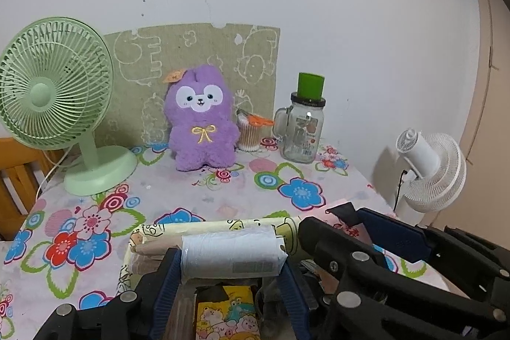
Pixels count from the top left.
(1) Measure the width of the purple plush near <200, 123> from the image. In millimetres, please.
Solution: The physical width of the purple plush near <200, 123> comes out to 125 millimetres.
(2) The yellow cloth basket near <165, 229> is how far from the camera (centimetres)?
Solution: The camera sees the yellow cloth basket near <165, 229> at a depth of 18.0 centimetres.
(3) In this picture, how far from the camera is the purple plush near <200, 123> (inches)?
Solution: From the lens, the purple plush near <200, 123> is about 15.5 inches away.
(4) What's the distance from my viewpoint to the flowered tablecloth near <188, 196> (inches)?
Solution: The depth of the flowered tablecloth near <188, 196> is 14.5 inches.
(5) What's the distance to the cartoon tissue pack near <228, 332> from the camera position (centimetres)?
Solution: Looking through the camera, the cartoon tissue pack near <228, 332> is about 14.2 centimetres away.
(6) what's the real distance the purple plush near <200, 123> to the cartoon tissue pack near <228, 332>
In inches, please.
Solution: Going straight from the purple plush near <200, 123> to the cartoon tissue pack near <228, 332> covers 13.5 inches.
